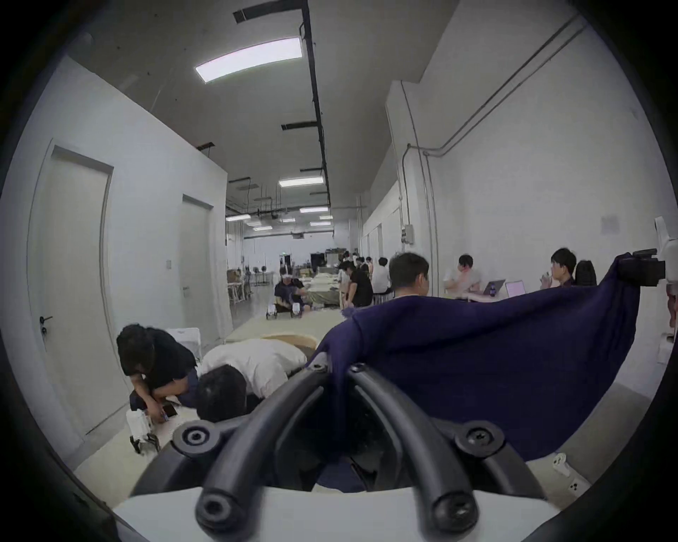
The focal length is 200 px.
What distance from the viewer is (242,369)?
68.9cm

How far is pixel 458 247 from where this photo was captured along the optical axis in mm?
3230

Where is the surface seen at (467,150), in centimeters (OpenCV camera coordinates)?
(205.7, -195.2, 243.2)

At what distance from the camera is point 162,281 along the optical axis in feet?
5.695

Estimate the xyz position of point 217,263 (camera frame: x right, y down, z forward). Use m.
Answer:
(-2.074, -0.141, 3.029)

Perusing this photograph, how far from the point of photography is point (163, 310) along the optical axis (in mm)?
1712

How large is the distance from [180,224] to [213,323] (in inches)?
64.08

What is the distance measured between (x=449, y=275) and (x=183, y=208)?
4.304 metres

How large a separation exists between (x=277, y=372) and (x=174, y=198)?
2.557 meters

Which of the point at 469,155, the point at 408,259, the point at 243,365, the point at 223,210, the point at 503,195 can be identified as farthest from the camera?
the point at 223,210

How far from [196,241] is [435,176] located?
4.203m

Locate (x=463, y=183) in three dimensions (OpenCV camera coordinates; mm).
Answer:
(2089, -1485, 2764)

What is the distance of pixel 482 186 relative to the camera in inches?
89.83

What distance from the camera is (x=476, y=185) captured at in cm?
241.6

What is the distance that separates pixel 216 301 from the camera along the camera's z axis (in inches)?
116.06

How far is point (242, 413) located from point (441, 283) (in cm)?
355.6

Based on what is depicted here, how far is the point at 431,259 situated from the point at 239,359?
3406 mm

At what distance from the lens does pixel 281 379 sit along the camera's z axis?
0.769 meters

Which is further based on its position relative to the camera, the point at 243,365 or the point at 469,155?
the point at 469,155

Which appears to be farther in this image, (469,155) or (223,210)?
(223,210)

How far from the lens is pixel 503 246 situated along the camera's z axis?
6.707 feet

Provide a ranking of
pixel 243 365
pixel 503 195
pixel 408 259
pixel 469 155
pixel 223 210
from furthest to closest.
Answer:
pixel 223 210, pixel 469 155, pixel 503 195, pixel 408 259, pixel 243 365
